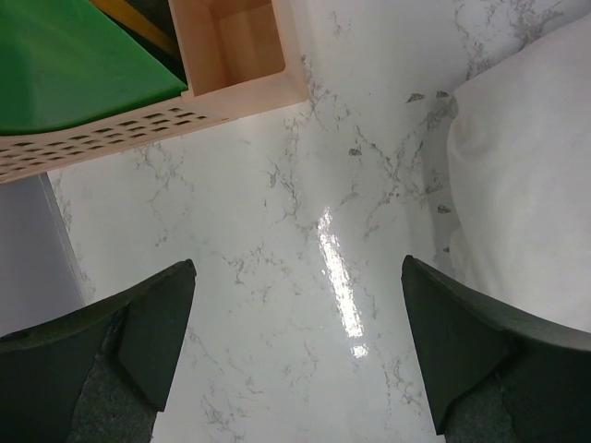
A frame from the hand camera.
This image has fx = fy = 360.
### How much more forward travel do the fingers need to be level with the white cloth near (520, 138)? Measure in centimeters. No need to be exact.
Approximately 11 centimeters.

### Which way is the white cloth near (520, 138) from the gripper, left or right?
Right.

